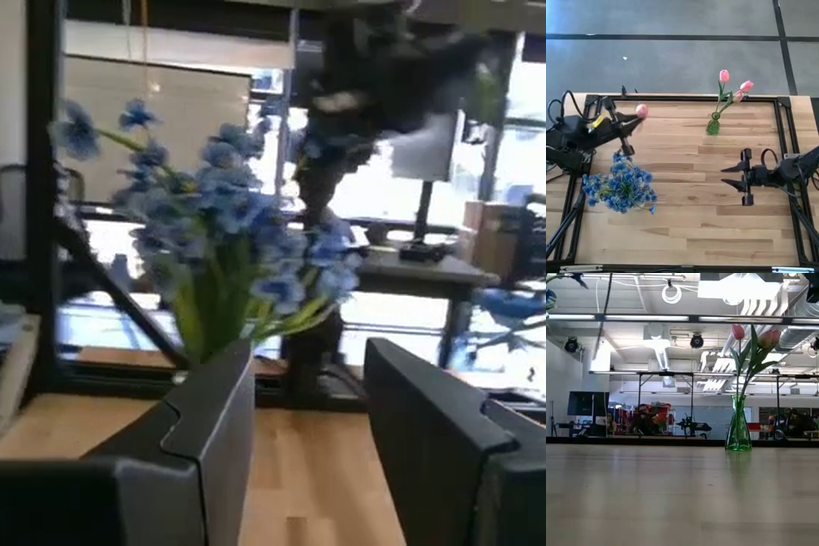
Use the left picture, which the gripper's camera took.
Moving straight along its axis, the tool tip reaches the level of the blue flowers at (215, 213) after 25 centimetres.
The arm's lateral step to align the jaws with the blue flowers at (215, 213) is 5 centimetres left.
